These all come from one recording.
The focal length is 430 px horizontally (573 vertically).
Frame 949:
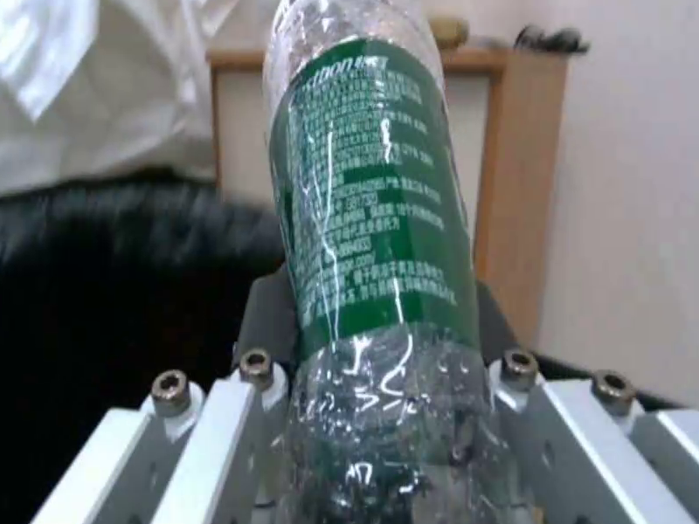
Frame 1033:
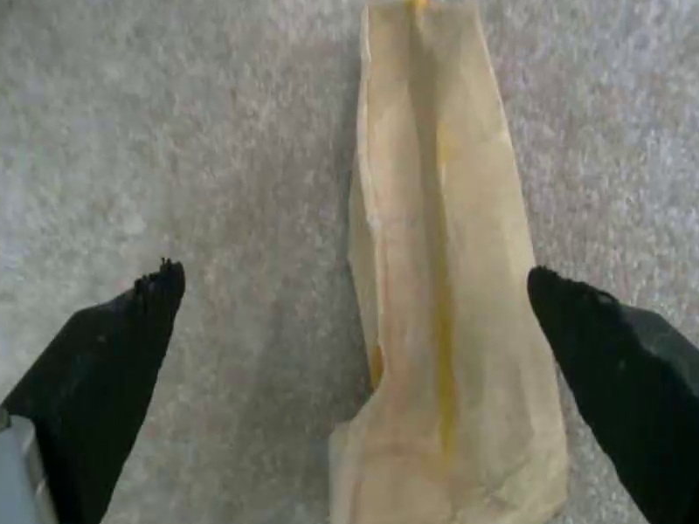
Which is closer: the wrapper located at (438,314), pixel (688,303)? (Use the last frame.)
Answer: wrapper located at (438,314)
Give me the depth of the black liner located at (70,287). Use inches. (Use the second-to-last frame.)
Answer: 7.7
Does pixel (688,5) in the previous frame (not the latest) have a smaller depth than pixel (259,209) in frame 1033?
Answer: No.
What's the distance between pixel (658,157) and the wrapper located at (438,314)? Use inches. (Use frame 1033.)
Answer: 5.5
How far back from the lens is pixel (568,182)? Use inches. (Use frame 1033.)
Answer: 8.7
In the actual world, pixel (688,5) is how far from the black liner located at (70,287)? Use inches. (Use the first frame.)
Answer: 30.3
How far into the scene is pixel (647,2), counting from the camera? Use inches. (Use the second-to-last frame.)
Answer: 24.9
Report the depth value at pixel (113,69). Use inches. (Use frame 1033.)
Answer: 9.4
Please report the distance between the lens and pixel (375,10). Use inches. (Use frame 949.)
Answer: 5.5
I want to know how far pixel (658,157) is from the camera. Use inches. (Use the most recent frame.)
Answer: 8.8
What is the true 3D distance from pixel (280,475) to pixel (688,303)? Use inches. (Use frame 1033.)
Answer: 7.7
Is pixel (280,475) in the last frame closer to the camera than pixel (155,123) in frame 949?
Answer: Yes.
